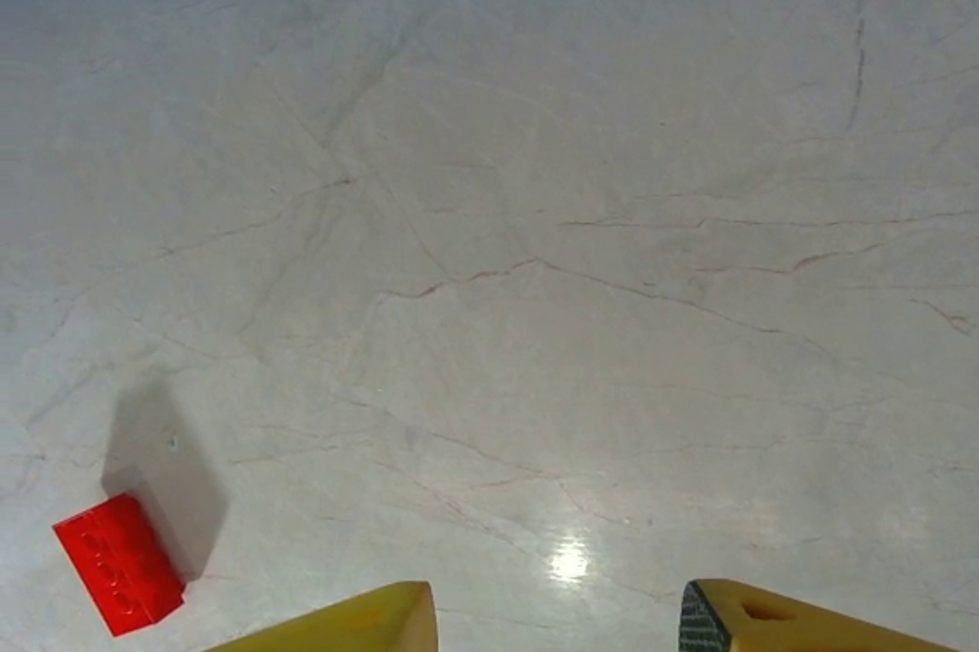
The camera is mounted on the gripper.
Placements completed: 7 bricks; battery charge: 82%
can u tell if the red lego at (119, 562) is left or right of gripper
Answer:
left
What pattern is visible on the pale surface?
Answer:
The pale surface has thin, irregular reddish-brown and grey veins resembling those of marble.
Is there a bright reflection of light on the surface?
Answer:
Yes, a bright reflection of light is visible on the surface.
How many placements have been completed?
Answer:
7 bricks
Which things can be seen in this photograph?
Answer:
A red toy brick and two yellow gripper fingers are visible over a pale, veined surface.
